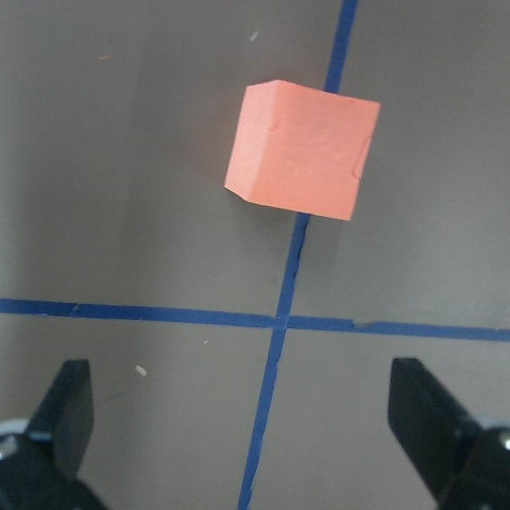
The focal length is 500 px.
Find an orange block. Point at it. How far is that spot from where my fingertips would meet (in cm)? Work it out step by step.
Where the fingertips would meet: pixel (238, 374), depth ≈ 15.9 cm
Orange block: pixel (304, 138), depth ≈ 25.9 cm
Forward = object depth - fingertip depth = 25.9 - 15.9 = 10.0 cm
Right of the fingertips ≈ 4.1 cm
Down from the fingertips ≈ -9.8 cm
Distance = sqrt(forward^2 + right^2 + down^2) = sqrt(10.0^2 + 4.1^2 + (-9.8)^2) = 14.6 cm
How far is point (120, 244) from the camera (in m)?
0.315
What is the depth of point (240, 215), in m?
0.325
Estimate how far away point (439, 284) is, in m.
0.366
